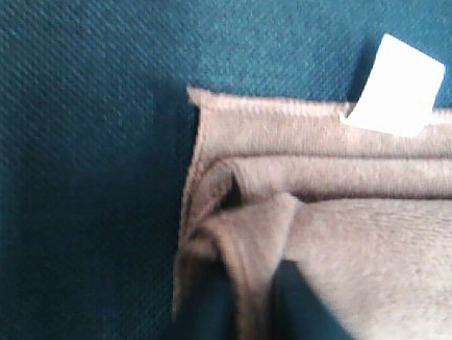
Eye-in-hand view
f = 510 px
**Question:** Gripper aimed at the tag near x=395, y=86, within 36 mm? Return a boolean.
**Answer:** false

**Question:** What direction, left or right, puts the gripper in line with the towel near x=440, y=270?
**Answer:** right

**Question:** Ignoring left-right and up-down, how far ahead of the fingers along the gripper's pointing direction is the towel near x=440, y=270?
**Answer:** 30 mm

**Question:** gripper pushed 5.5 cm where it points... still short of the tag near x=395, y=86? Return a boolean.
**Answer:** true

